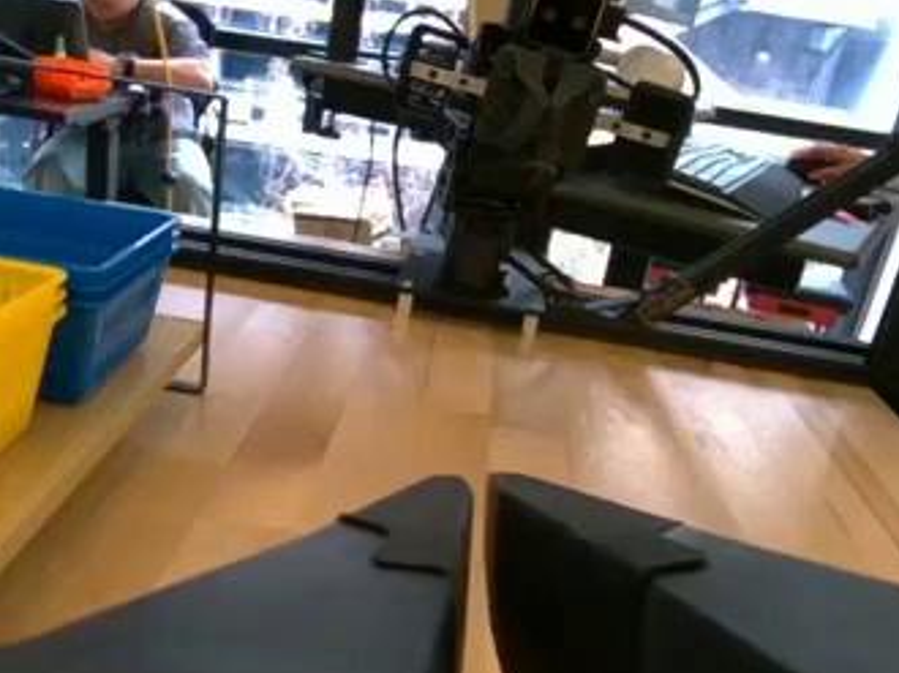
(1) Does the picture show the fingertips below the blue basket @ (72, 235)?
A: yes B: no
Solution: A
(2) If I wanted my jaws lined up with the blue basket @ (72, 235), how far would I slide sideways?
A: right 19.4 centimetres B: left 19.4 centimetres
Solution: B
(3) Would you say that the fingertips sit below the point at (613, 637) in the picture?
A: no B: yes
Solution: A
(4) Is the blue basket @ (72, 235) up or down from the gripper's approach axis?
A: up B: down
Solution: B
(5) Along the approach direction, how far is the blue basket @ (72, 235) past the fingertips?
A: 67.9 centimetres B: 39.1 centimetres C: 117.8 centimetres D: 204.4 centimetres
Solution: B
